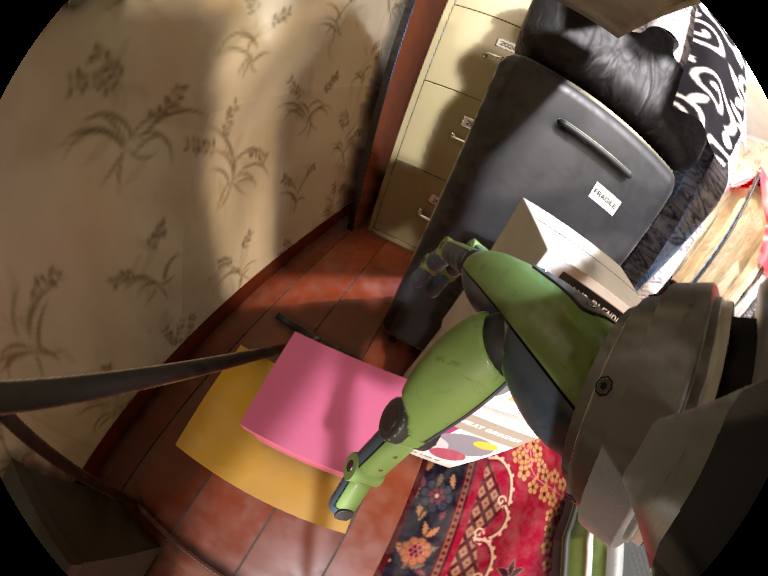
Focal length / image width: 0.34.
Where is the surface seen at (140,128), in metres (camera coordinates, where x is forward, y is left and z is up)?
(0.185, 0.327, 0.214)

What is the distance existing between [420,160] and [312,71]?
1.675 feet

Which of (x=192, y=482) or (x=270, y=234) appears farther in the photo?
(x=270, y=234)

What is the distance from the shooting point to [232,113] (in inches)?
12.79

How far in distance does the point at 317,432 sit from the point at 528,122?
481 mm

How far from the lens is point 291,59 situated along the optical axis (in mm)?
350

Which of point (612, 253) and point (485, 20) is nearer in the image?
point (612, 253)

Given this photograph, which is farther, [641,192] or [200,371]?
[641,192]

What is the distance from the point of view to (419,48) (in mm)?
670

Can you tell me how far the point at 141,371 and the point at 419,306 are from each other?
20.55 inches

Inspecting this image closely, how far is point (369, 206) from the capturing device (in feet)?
3.694

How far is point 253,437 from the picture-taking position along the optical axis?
279 millimetres

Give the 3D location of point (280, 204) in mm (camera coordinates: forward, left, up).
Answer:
(631, 279, 225)

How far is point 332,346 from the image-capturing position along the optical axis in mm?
644

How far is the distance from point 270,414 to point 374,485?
0.162 meters

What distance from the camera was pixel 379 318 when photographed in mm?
783

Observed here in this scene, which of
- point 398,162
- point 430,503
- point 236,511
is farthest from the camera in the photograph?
point 398,162

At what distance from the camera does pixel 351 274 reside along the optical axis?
881 mm

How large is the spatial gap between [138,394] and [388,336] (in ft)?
2.227

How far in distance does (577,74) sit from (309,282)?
847 mm

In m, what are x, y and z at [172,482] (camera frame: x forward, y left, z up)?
(0.294, 0.441, -0.406)

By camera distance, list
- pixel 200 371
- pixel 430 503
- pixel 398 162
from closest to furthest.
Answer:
1. pixel 200 371
2. pixel 430 503
3. pixel 398 162

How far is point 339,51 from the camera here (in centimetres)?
44.4
